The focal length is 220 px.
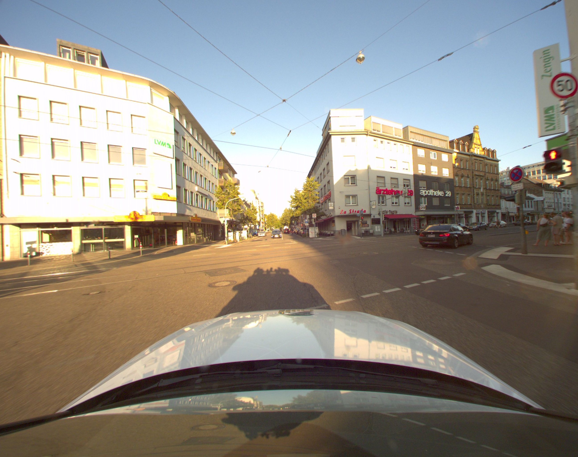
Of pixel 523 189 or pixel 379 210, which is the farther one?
pixel 379 210

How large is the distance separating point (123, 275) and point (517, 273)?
1262 centimetres

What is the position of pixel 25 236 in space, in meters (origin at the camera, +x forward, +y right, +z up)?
(17.15, -21.21, -0.72)

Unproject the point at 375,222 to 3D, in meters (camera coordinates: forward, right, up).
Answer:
(34.32, 13.09, 0.76)

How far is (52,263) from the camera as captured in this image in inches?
555

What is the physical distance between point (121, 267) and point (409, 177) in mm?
42032

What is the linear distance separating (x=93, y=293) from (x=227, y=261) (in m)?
5.23

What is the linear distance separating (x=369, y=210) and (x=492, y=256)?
1002 inches

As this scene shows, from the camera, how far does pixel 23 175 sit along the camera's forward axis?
680 inches

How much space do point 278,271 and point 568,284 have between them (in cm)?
714

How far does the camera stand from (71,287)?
20.6 ft

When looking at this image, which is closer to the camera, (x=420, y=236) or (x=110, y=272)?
(x=110, y=272)

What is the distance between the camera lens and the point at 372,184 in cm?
3440

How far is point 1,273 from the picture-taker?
32.4ft

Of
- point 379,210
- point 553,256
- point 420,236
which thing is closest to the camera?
point 553,256

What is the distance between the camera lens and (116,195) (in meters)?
19.9

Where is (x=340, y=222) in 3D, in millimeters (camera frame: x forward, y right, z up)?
(33714, 7397, 726)

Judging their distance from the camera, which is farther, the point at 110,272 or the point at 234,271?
the point at 110,272

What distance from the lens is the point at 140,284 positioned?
6350 mm

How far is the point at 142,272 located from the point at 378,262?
9.21 m

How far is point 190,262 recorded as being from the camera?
35.3 feet

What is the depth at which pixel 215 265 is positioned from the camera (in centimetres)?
933

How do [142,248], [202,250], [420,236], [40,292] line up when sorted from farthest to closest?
[142,248]
[202,250]
[420,236]
[40,292]
